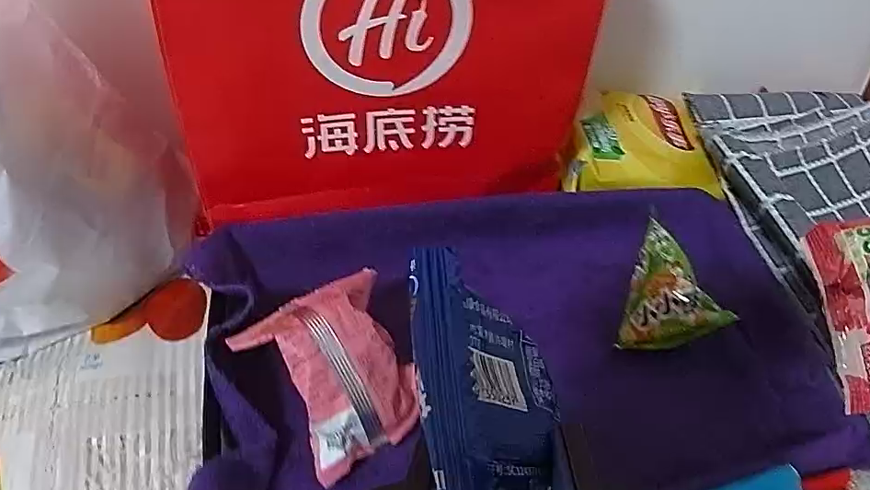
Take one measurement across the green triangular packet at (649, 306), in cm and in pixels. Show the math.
Physical size: about 5.7 cm
Edges: (616, 334), (693, 271)
Apparent size = sqrt((693 - 616)^2 + (334 - 271)^2) = 99 px
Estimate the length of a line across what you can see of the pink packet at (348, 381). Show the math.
Physical size: about 8.1 cm
Edges: (295, 299), (390, 445)
Apparent size = sqrt((390 - 295)^2 + (445 - 299)^2) = 174 px
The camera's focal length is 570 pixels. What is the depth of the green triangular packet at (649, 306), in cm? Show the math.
Distance from the camera = focal length * physical size / apparent size = 570 * 5.7 / 99 = 32.8 cm
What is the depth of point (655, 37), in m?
0.424
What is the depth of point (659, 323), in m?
0.309
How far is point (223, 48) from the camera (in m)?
0.229
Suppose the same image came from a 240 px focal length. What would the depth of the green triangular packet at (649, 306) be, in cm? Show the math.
Distance from the camera = focal length * physical size / apparent size = 240 * 5.7 / 99 = 13.8 cm
